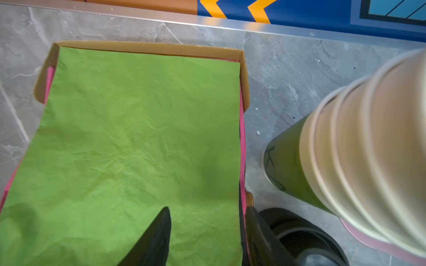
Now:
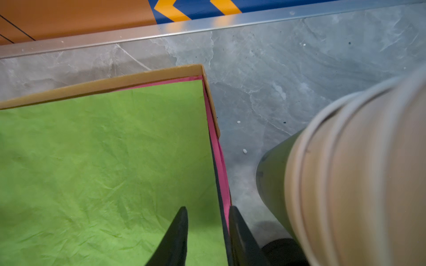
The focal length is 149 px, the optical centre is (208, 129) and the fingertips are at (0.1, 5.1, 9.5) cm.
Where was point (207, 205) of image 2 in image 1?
[231, 156]
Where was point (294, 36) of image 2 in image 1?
[312, 52]
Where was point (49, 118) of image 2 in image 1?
[111, 64]
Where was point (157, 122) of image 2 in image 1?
[199, 87]
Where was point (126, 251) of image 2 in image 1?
[161, 178]
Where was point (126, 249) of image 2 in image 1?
[161, 177]
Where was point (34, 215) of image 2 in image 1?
[86, 137]
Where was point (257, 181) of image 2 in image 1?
[264, 158]
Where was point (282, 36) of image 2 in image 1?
[302, 49]
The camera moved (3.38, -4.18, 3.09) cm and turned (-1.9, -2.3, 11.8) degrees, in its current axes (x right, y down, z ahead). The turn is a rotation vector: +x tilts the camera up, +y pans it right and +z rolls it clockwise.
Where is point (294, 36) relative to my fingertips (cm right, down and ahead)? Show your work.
Same point in image 1: (312, 52)
Lens distortion: small
With the camera's turn undone = (312, 52) rotated by (1.9, 2.3, -11.8) degrees = (304, 22)
Shift in y = 22 - 36 = -14 px
Pixels from centre = 22 - 129 = -107 px
Depth = (focal length * move down - pixels from centre * move ahead) / shift = (149 * (-4.18) - (-107) * 3.09) / (-14) = (-622.82 - (-330.63)) / (-14) = -292.19 / (-14) = 20.9 cm
Right of the camera ~ 12.1 cm
Down from the camera ~ -12.2 cm
Offset = (right, down, depth) - fingertips = (12.1, -12.2, 20.9) - (0.1, 5.1, 9.5) = (12.0, -17.3, 11.4) cm
Between the fingers? no
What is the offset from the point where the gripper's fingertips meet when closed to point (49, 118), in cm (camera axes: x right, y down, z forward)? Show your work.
Same point in image 1: (111, 64)
Lens distortion: small
With the camera's turn undone = (111, 64) rotated by (1.9, 2.3, -11.8) degrees = (107, 80)
Shift in x = 107 - 49 = 58 px
Pixels from centre = 107 - 208 = -101 px
Depth = (focal length * move right - pixels from centre * move ahead) / shift = (149 * 3.38 - (-101) * 3.09) / 58 = (503.62 - (-312.09)) / 58 = 815.71 / 58 = 14.1 cm
Right of the camera = (x - centre x) * depth / focal length = (49 - 208) * 14.1 / 149 = -15.0 cm
Down from the camera = (y - centre y) * depth / focal length = (118 - 129) * 14.1 / 149 = -1.0 cm
Offset = (right, down, depth) - fingertips = (-15.0, -1.0, 14.1) - (0.1, 5.1, 9.5) = (-15.1, -6.1, 4.6) cm
Between the fingers? no
